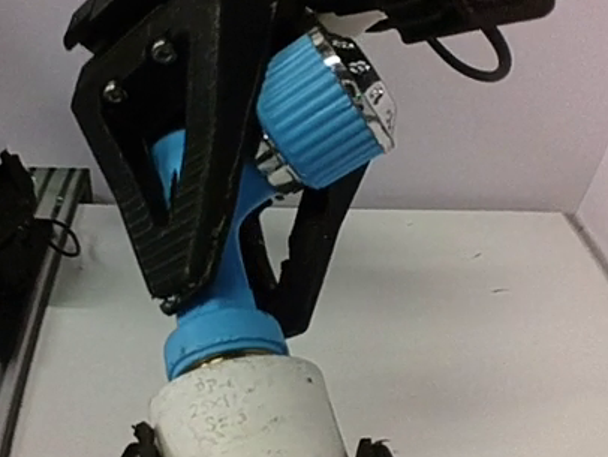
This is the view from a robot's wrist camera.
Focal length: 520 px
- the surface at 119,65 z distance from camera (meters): 0.133
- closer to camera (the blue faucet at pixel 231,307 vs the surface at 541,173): blue faucet at pixel 231,307
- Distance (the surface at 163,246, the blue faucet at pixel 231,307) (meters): 0.020
